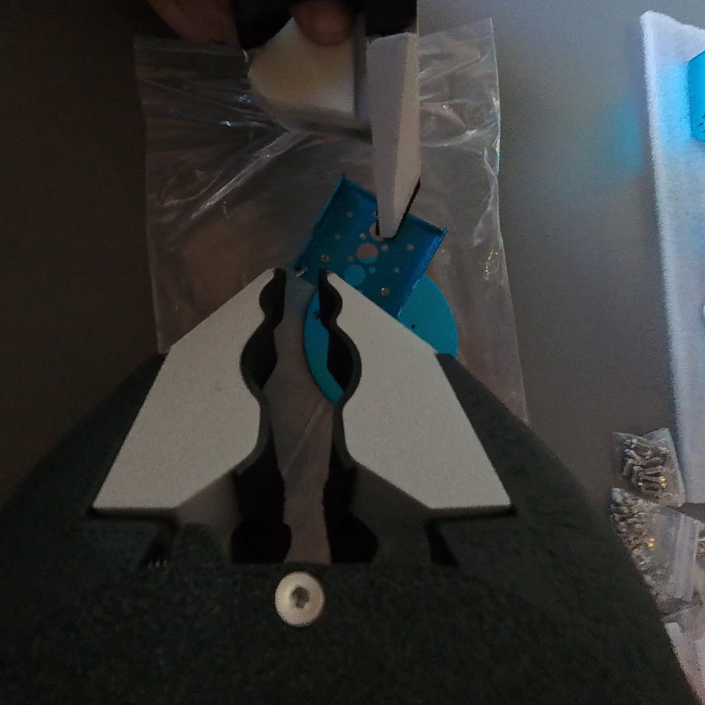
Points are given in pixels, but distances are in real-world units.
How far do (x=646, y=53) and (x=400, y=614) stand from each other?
371 millimetres

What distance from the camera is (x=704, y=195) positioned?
11.19 inches

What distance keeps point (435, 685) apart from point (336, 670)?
1.0 centimetres

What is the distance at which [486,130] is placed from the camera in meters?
0.203

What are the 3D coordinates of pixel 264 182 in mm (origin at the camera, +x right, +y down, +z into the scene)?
(-43, -82, 182)

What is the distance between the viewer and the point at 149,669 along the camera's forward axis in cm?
4.5

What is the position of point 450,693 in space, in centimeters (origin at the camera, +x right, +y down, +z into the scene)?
(0.9, 3.5, 4.7)

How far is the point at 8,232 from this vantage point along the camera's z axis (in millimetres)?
142

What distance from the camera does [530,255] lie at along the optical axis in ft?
0.778

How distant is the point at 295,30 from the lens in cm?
12.6

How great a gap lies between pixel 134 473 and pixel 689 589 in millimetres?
289

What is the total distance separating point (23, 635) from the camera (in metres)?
0.049

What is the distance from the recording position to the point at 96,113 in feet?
0.508

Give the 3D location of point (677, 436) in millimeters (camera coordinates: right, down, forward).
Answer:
(186, 45, 269)

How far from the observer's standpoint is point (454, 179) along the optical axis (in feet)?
0.716
